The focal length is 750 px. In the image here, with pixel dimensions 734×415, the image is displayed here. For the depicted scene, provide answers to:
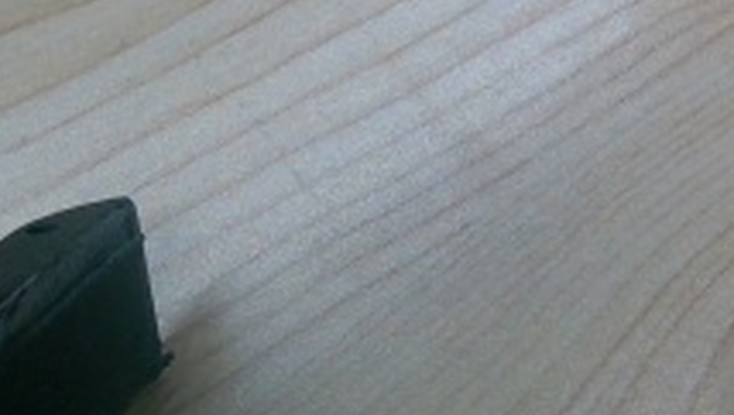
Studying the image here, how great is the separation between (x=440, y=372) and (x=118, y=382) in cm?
4.0

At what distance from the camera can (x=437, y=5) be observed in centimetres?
12.6

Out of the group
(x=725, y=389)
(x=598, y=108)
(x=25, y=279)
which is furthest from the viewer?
(x=598, y=108)

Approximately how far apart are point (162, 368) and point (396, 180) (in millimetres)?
42

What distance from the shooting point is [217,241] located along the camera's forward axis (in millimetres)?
111

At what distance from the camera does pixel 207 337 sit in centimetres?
10.5

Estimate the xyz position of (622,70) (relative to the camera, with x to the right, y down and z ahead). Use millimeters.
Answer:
(41, -22, 116)

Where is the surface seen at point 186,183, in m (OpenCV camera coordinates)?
(-0.026, -0.003, 0.116)

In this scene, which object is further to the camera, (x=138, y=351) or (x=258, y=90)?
(x=258, y=90)

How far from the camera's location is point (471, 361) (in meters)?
0.099

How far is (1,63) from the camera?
0.425 feet

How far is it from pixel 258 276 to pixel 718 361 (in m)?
0.065

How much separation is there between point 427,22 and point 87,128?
0.184 feet

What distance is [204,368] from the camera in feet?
0.340

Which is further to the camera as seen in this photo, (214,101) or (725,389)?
(214,101)

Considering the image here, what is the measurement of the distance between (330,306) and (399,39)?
0.046 metres

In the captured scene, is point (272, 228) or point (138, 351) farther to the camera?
point (272, 228)

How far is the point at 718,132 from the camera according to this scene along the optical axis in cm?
11.0

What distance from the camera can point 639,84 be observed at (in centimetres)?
11.5

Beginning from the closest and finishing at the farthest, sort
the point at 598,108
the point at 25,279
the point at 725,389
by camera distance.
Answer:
1. the point at 25,279
2. the point at 725,389
3. the point at 598,108

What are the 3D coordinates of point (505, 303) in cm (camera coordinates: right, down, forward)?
(2.0, 1.3, 10.2)

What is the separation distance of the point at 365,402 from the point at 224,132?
48mm

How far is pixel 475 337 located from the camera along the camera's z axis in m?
0.101
